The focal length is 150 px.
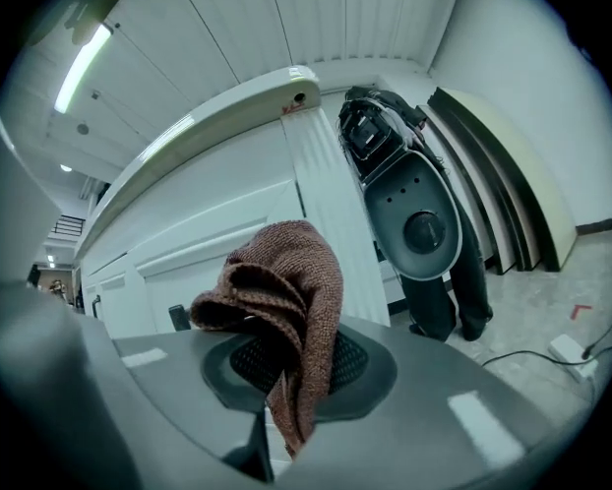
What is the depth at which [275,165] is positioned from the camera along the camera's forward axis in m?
0.139

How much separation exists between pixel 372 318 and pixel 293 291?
3.36 inches

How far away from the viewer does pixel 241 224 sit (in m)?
0.130

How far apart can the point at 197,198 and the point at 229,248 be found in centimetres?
8.2

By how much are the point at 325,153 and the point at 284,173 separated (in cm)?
4.5

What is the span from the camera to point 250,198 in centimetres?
13.1

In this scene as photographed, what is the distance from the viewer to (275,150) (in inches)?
5.55

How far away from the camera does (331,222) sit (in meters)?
0.128

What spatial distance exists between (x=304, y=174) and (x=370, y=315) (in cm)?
14.3

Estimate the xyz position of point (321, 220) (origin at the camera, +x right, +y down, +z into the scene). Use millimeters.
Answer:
(13, -21, 129)

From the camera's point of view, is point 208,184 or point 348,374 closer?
point 348,374

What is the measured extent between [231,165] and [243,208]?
0.208 feet

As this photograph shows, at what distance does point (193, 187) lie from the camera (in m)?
0.152

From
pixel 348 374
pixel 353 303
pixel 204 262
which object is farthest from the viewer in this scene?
pixel 204 262

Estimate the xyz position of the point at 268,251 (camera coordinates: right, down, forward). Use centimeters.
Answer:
(-2.1, 0.4, 7.9)

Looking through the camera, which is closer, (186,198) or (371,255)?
(371,255)

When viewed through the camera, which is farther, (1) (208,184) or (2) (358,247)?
(1) (208,184)

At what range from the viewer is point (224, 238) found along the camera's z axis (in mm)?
132

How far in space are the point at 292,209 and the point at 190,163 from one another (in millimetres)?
170

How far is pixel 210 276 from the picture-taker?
141 millimetres

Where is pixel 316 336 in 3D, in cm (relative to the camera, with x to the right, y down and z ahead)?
(0.6, 5.1, 7.5)

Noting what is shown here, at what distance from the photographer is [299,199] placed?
131 millimetres

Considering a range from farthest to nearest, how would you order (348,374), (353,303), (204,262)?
(204,262), (353,303), (348,374)
